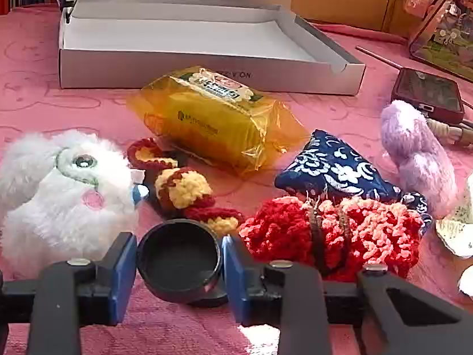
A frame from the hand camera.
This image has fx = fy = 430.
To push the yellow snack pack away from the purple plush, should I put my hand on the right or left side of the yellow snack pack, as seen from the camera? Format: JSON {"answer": "right"}
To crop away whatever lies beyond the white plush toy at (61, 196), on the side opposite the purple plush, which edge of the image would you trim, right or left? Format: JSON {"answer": "left"}
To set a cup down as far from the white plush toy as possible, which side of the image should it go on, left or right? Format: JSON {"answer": "right"}
